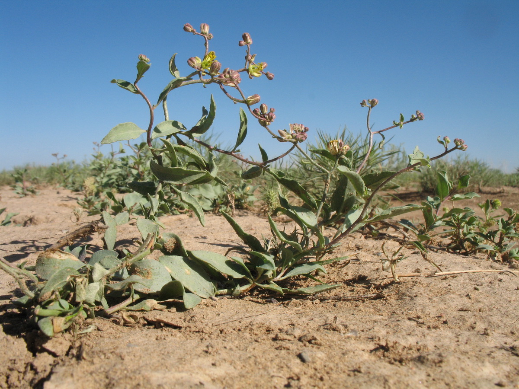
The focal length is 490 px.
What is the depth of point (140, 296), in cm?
36.5
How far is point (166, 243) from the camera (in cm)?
38.5
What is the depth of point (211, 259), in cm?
38.0
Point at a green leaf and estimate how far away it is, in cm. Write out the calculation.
Pixel: (219, 263)
Edge pixels: (190, 251), (247, 275)
Size in the image = √((247 − 190)² + (275 − 251)²) = 62 px
Real size ≈ 4.8 cm
Distance = focal length × real size / size in the image = 490 × 4.8 / 62 = 37.9 cm
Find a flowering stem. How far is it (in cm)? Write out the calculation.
Pixel: (376, 191)
Edge pixels: (325, 246), (458, 147)
Size in the image = √((458 − 325)² + (246 − 147)²) = 166 px
Real size ≈ 12.9 cm
Distance = focal length × real size / size in the image = 490 × 12.9 / 166 = 38.1 cm
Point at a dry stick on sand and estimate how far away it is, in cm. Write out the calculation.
Pixel: (244, 317)
Edge pixels: (213, 326), (278, 307)
Size in the image = √((278 − 213)² + (326 − 307)²) = 68 px
Real size ≈ 4.8 cm
Distance = focal length × real size / size in the image = 490 × 4.8 / 68 = 34.6 cm
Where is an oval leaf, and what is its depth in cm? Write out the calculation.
Pixel: (123, 132)
Edge pixels: (100, 141), (141, 128)
Size in the image = √((141 − 100)² + (141 − 128)²) = 43 px
Real size ≈ 3.1 cm
Distance = focal length × real size / size in the image = 490 × 3.1 / 43 = 35.3 cm
